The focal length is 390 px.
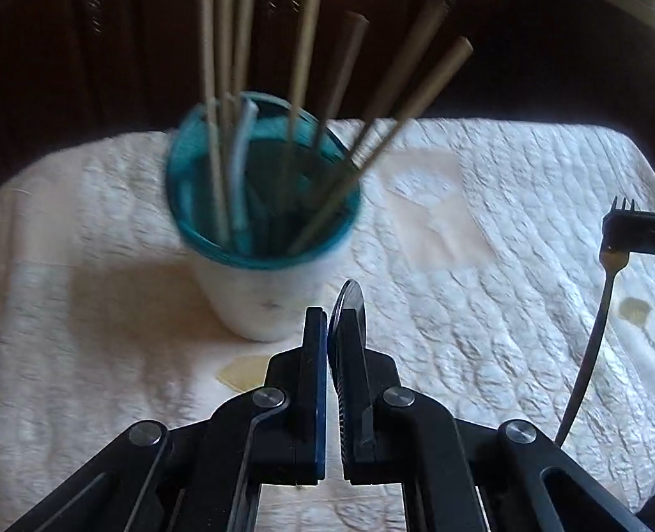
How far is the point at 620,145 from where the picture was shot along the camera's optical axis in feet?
1.566

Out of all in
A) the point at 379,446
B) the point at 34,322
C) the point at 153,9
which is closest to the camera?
the point at 379,446

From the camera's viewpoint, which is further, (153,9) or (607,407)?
(153,9)

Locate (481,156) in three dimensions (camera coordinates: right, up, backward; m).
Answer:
(0.175, 0.121, -0.410)

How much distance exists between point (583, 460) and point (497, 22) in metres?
1.068

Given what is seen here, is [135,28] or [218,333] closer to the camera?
[218,333]

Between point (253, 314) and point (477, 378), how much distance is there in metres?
0.180

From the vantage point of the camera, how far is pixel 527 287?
348 mm

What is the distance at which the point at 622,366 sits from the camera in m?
0.295

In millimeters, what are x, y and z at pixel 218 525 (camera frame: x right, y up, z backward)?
(-17, -41, -51)

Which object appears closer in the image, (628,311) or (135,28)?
(628,311)

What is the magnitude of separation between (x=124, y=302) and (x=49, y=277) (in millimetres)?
75

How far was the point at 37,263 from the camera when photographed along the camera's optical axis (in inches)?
10.63

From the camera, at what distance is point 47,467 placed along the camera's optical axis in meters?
0.197

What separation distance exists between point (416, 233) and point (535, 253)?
13.6 centimetres

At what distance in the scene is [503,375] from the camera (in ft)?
0.955

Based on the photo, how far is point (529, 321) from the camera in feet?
1.066

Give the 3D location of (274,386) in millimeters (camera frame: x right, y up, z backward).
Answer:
(-13, -29, -92)

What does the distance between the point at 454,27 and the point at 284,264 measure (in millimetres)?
970

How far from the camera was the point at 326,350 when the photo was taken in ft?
0.345

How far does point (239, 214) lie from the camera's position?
267 mm

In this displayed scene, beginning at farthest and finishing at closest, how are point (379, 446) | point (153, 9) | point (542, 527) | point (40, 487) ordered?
point (153, 9) → point (40, 487) → point (379, 446) → point (542, 527)

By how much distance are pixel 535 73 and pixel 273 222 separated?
3.720 feet
